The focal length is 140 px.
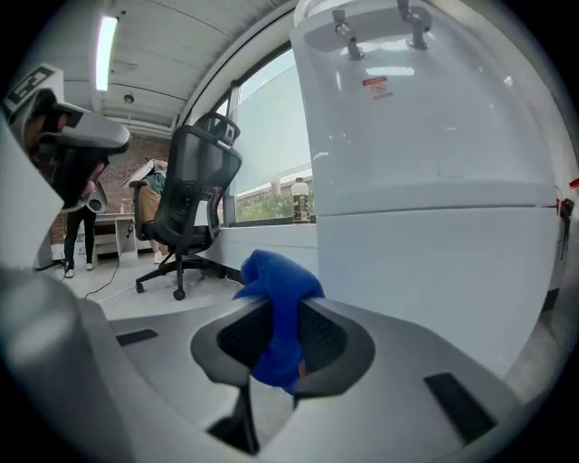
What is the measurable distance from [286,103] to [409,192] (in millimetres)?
1412

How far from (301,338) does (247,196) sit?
1387 millimetres

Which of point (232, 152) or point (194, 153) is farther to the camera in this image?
point (232, 152)

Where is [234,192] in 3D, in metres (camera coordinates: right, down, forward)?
(-0.605, -0.415, 1.417)

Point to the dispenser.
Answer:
(435,181)

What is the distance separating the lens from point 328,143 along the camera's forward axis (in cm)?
12.7

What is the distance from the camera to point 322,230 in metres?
0.14

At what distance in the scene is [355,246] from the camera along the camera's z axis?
4.66 inches

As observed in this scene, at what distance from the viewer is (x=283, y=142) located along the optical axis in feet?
3.33

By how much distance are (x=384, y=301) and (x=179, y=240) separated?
0.90m

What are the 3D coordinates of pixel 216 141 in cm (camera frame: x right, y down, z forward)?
(-40.5, -49.1, 62.9)

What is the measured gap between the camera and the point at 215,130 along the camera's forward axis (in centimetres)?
62.0

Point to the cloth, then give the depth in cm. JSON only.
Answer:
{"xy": [276, 279], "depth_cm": 10.0}

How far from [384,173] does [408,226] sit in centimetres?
5.1

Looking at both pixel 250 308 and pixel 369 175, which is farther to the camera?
pixel 369 175

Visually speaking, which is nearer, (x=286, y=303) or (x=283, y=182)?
(x=286, y=303)

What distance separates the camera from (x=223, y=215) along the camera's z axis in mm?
1418

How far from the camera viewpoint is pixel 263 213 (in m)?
1.23

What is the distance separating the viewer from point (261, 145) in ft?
3.81
